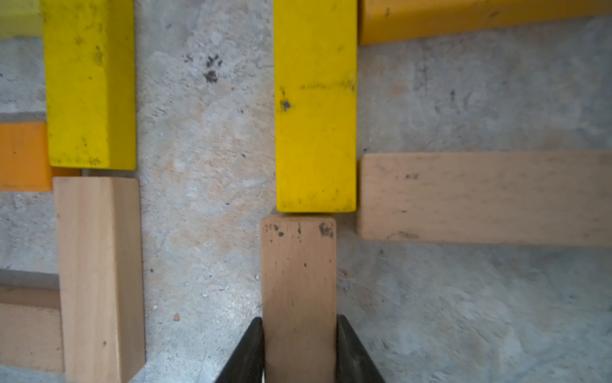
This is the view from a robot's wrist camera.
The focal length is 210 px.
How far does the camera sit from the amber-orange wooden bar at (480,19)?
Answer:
The amber-orange wooden bar at (480,19) is at a depth of 8 cm.
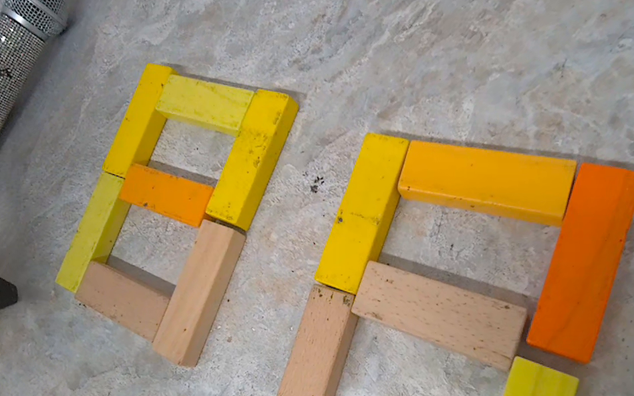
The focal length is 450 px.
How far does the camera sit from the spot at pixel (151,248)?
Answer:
The spot at pixel (151,248) is at a depth of 36 cm.
